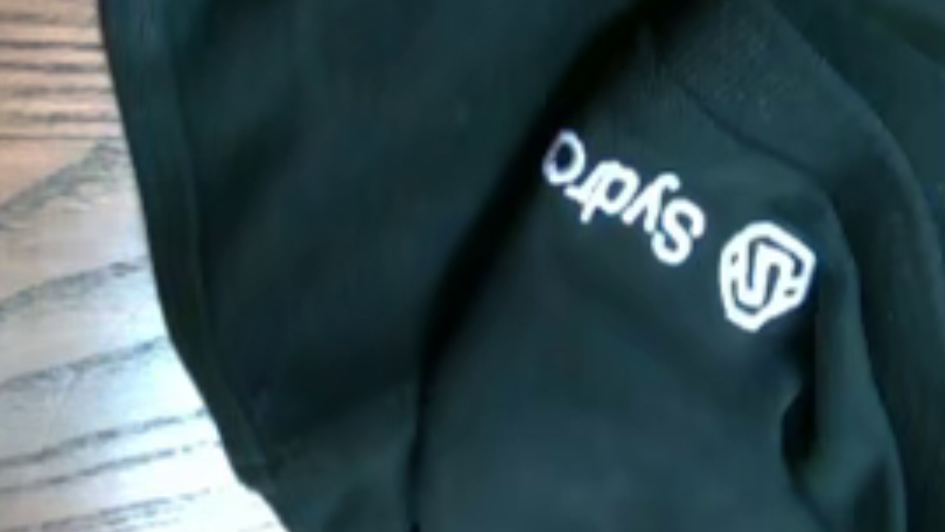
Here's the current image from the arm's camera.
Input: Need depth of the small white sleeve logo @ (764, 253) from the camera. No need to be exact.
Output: 0.17 metres
